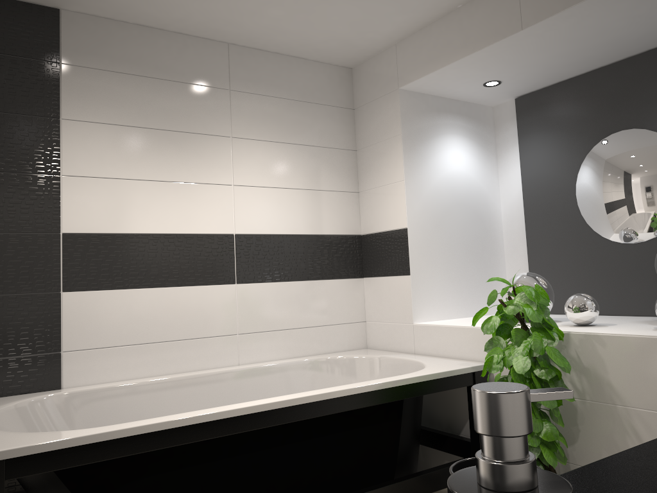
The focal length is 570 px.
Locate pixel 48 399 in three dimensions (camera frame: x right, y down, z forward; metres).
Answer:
(-1.24, 0.76, 2.52)

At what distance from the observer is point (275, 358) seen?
3276 mm

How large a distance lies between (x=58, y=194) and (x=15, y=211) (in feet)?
0.67

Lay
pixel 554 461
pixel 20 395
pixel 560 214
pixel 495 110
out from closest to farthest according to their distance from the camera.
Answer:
1. pixel 554 461
2. pixel 20 395
3. pixel 560 214
4. pixel 495 110

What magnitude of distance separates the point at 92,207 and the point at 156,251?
385 millimetres

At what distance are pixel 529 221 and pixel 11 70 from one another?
299 cm

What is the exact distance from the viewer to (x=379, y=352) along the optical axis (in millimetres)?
3426

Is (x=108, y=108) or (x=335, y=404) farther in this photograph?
(x=108, y=108)

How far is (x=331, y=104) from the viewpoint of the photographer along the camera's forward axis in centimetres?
369

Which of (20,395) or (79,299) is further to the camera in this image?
(79,299)

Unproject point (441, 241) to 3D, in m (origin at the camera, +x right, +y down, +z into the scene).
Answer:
(0.69, 0.08, 3.48)

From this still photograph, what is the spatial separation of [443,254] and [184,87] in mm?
1796

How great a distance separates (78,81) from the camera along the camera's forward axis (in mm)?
2836

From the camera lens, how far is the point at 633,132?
10.00 feet

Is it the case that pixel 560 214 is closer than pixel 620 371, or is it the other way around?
pixel 620 371

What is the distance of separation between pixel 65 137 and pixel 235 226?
0.98 metres

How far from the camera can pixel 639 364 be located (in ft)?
7.24

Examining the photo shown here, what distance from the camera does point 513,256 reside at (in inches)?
147

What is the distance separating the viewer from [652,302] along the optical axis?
9.72 feet

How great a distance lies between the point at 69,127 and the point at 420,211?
196cm

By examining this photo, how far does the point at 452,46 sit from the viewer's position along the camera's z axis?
10.0ft

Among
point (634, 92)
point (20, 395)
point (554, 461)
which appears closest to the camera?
point (554, 461)

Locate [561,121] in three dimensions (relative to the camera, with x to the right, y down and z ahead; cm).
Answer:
(140, -64, 342)
